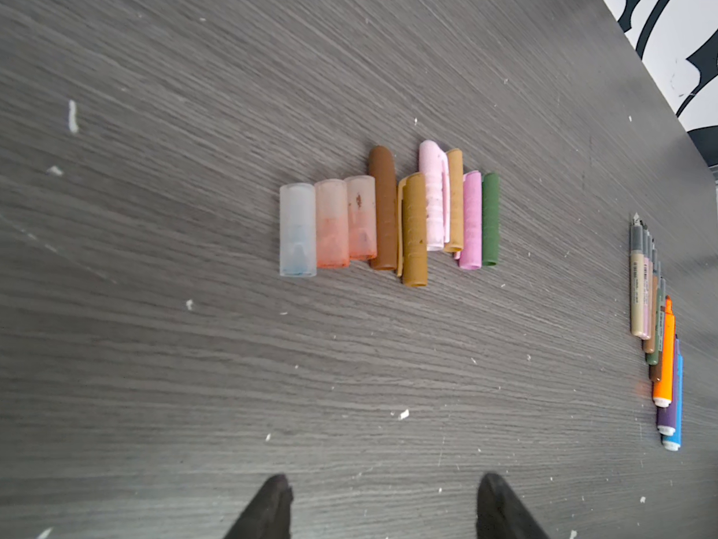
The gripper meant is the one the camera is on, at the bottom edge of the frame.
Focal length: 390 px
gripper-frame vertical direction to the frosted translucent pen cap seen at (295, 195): up
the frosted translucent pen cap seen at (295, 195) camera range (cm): 16.4
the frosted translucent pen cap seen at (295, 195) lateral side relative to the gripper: left
